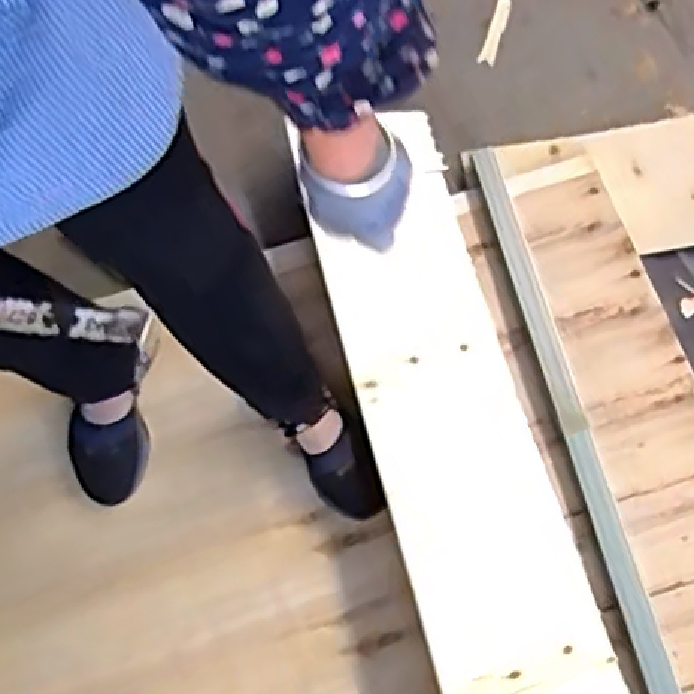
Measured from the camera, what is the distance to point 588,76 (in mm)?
1403

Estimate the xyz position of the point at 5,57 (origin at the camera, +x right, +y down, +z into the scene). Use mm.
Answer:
(-207, -178, 555)

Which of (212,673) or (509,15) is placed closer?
(212,673)

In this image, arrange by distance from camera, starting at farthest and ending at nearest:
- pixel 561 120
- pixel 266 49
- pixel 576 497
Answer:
pixel 561 120
pixel 576 497
pixel 266 49

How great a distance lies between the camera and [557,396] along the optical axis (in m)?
1.188

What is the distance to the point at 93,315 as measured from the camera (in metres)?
0.427

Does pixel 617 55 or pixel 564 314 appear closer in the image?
pixel 564 314

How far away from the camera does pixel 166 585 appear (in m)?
1.185

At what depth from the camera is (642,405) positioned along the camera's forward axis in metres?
1.177

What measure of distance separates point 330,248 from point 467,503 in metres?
0.410

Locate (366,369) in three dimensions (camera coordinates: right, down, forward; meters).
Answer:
(0.030, 0.030, 1.164)

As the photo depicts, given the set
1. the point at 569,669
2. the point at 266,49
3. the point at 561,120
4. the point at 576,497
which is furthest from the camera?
the point at 561,120

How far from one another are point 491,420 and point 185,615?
0.479 metres

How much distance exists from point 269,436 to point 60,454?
297 millimetres

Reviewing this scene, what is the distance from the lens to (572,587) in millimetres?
1089

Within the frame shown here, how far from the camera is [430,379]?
1181mm

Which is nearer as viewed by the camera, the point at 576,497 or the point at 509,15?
the point at 576,497

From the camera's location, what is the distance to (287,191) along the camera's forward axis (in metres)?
1.255

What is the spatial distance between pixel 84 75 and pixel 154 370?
0.699m

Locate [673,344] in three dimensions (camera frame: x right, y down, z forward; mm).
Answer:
(479, -4, 1205)

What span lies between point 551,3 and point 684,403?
753 millimetres

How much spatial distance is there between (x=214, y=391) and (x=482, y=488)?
0.401 meters

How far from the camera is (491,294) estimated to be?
1.271 metres
